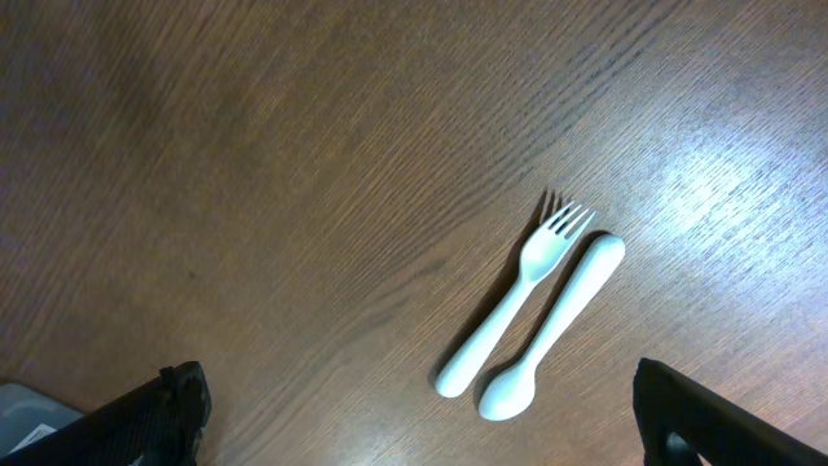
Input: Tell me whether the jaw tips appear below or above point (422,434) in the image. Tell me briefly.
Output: In the image, the jaw tips are above point (422,434).
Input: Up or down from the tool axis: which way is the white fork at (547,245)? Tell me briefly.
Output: Go down.
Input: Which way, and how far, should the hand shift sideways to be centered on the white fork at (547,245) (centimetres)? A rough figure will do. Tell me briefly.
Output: 8 centimeters right, more or less.
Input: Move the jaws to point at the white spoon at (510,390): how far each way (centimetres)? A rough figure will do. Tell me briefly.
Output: You'd go 7 centimeters right and 15 centimeters down.
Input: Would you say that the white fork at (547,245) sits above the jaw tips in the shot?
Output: Yes.
